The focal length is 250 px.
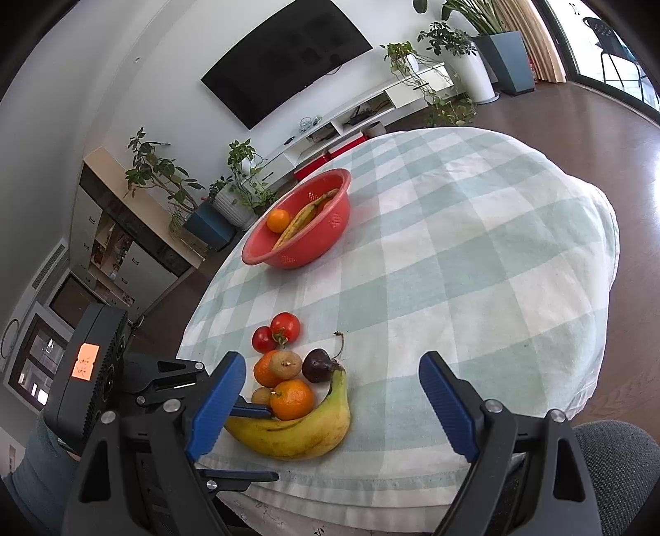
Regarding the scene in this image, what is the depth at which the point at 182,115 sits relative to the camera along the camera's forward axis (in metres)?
1.774

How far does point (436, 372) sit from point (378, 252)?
187 millimetres

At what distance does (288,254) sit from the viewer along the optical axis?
0.986 feet

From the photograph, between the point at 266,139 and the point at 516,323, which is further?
the point at 266,139

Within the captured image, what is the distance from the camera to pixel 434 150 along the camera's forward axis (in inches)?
13.17

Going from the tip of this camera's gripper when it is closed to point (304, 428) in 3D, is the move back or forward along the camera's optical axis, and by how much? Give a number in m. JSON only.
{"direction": "forward", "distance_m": 0.020}

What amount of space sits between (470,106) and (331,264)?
192.3 centimetres

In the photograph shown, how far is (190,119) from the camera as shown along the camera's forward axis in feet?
5.963

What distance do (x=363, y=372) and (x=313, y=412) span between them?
2.11 inches

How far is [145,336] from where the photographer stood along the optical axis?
3.092 metres

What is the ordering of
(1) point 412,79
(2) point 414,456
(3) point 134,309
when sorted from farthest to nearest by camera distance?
(3) point 134,309 → (1) point 412,79 → (2) point 414,456

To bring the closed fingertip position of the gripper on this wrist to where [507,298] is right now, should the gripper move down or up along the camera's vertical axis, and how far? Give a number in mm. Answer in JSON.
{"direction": "up", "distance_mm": 28}

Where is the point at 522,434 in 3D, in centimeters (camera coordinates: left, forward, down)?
(-6.4, 5.5, 4.9)

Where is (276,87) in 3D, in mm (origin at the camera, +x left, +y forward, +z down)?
(471, 1638, -1710)

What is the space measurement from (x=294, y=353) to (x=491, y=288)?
16.5cm

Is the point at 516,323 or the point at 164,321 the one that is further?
the point at 164,321

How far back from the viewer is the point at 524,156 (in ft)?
0.679

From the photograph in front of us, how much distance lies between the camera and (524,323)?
13.1 centimetres

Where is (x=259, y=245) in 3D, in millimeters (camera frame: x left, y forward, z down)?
(114, 389, -66)

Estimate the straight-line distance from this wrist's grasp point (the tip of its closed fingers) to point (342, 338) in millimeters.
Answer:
98

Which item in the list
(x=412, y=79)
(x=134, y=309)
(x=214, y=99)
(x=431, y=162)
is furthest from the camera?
(x=134, y=309)

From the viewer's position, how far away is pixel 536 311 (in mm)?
128

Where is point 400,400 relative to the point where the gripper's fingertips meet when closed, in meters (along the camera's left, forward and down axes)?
(-0.046, 0.026, 0.041)

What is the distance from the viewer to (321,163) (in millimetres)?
2064

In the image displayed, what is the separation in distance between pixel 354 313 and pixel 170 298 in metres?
3.795

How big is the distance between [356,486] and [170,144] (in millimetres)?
3043
